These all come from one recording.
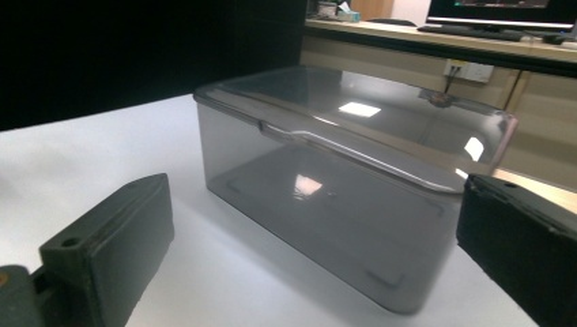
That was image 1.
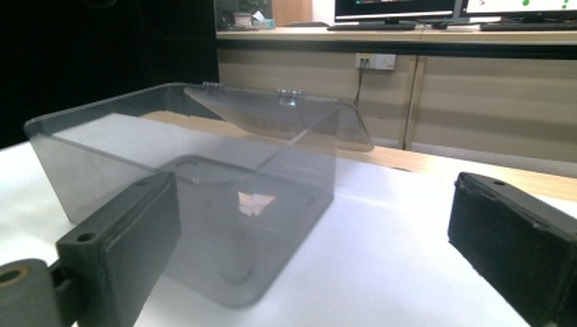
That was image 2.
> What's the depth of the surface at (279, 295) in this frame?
About 0.203 metres.
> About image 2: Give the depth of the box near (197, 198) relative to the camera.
About 0.160 metres.
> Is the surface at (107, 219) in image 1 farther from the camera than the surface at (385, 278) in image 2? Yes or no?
No.
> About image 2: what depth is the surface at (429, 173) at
About 0.380 metres.
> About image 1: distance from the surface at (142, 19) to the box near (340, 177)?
About 1.194 metres.
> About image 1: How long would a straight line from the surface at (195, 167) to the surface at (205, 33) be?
About 1.304 metres.
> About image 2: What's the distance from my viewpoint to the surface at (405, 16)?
About 1.500 metres.
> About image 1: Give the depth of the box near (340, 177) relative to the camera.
About 0.178 metres.
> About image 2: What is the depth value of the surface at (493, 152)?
About 1.307 metres.
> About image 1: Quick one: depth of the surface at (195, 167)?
About 0.335 metres.
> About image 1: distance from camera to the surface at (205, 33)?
About 1.435 metres.
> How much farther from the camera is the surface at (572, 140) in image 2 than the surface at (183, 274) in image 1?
0.947 metres.
